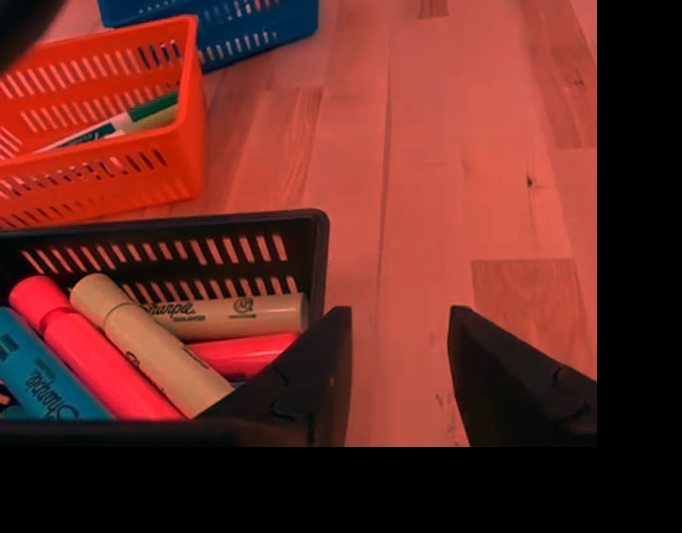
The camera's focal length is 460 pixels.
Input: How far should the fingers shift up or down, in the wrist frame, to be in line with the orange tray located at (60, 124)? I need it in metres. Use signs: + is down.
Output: -0.029
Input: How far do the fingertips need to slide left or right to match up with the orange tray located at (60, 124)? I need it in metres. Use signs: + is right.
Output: -0.214
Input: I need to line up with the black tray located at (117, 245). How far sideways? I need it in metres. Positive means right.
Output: -0.107
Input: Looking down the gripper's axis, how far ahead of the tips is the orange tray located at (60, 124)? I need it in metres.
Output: 0.222
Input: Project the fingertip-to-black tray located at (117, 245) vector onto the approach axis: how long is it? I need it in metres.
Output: 0.076
